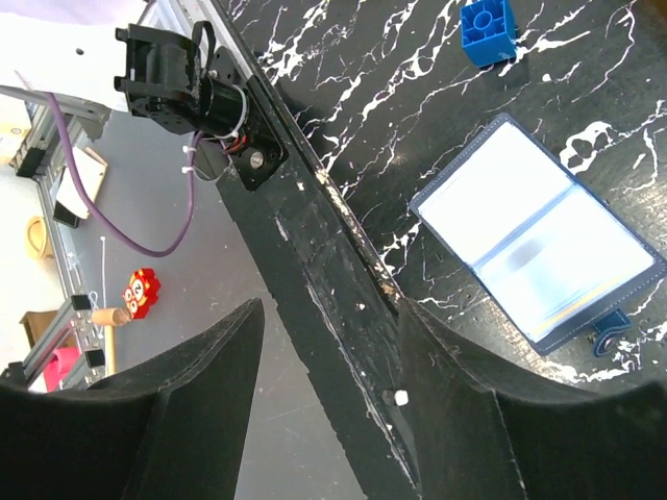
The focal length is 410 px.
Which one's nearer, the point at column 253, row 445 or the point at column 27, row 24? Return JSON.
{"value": "point at column 27, row 24"}
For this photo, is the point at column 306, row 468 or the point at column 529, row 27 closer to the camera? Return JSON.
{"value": "point at column 529, row 27"}
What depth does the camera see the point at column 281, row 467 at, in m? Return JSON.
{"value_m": 0.446}
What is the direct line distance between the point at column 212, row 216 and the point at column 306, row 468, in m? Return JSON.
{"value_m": 0.321}
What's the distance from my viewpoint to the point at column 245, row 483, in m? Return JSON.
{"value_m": 0.478}
